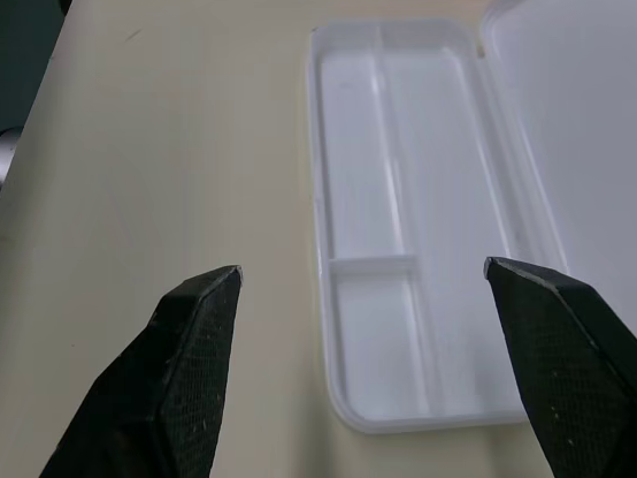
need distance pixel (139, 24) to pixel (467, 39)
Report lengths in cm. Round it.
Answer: 19 centimeters.
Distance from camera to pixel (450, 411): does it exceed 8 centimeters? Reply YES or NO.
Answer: YES.
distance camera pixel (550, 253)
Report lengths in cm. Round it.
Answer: 18 centimeters.
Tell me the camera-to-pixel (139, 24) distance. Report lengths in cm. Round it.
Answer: 26 centimeters.
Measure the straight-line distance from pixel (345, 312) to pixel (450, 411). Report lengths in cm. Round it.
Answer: 5 centimeters.
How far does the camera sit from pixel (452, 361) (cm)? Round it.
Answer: 17 centimeters.
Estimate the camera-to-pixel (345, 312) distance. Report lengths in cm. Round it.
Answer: 18 centimeters.
